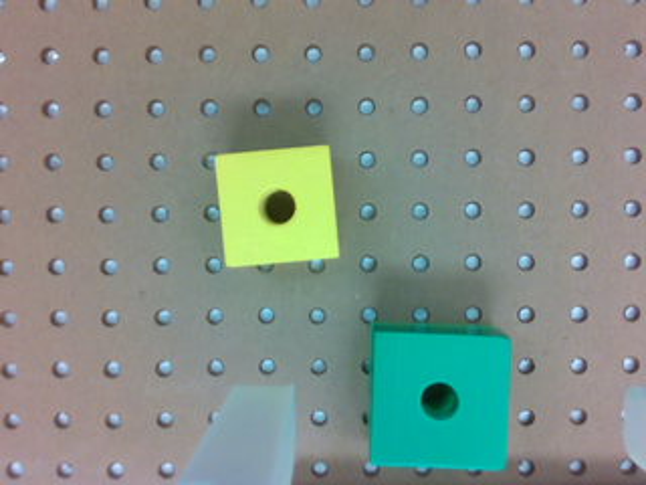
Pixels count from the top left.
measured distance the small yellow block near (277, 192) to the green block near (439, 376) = 110 millimetres
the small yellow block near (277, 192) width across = 49 millimetres
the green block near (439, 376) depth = 272 millimetres
